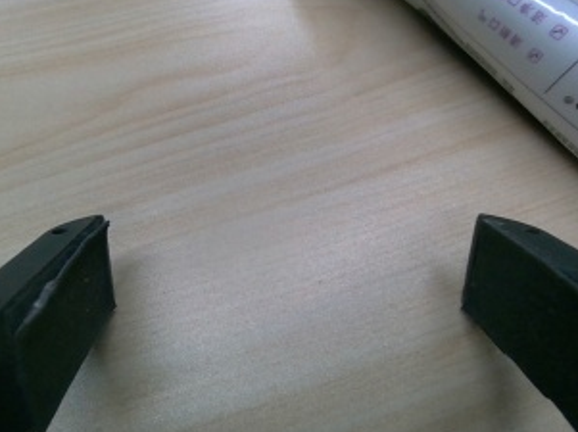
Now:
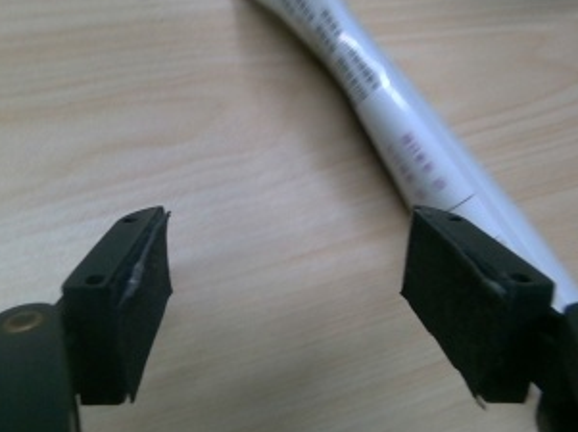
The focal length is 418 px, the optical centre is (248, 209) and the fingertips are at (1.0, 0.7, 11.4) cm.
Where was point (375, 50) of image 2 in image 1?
out of view
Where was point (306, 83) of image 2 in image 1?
[368, 5]
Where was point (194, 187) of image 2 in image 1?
[244, 110]
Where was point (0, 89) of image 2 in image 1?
[49, 41]
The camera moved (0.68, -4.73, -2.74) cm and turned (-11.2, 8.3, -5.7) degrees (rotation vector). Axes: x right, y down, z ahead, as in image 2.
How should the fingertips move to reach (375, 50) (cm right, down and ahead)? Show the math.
Match in image 1: out of view, so can't triangulate
Depth ~ 13.5 cm
Right of the camera = (x - centre x) * depth / focal length = (375 - 248) * 13.5 / 418 = 4.1 cm
Down from the camera = (y - centre y) * depth / focal length = (50 - 209) * 13.5 / 418 = -5.1 cm
From the fingertips = (right, down, depth) - fingertips = (4.1, -5.1, 13.5) - (1.0, 0.7, 11.4) = (3.1, -5.8, 2.1) cm
Would closing now pinch that exact spot? no
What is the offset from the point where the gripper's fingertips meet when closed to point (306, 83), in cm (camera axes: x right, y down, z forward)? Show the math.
Match in image 1: (368, 5)
Lens distortion: small
Without the rotation = (368, 5) rotated by (11.2, -8.3, 5.7) degrees = (340, -86)
Parallax in y = -86 - 83 = -169 px
Pixels from centre = -86 - 209 = -295 px
Depth = (focal length * move down - pixels from centre * move ahead) / parallax = (418 * (-4.73) - (-295) * (-2.74)) / (-169) = (-1977.14 - 808.3) / (-169) = -2785.44 / (-169) = 16.5 cm
Right of the camera = (x - centre x) * depth / focal length = (306 - 248) * 16.5 / 418 = 2.3 cm
Down from the camera = (y - centre y) * depth / focal length = (83 - 209) * 16.5 / 418 = -5.0 cm
From the fingertips = (right, down, depth) - fingertips = (2.3, -5.0, 16.5) - (1.0, 0.7, 11.4) = (1.3, -5.7, 5.1) cm
Would closing now pinch that exact spot? no
